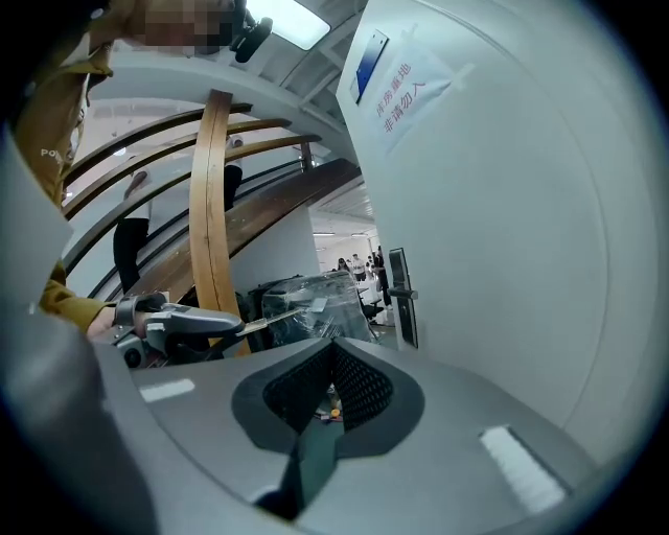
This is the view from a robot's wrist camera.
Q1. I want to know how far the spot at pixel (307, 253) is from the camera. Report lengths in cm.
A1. approx. 257.8 centimeters

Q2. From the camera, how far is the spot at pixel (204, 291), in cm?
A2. approx. 49.6 centimeters

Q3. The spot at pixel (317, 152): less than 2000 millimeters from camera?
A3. no

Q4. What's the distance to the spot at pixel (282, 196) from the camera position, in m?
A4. approx. 0.962 meters

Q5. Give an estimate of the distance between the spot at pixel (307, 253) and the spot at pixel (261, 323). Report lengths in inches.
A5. approx. 96.8 inches

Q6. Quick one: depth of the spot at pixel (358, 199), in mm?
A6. approx. 3058 millimeters

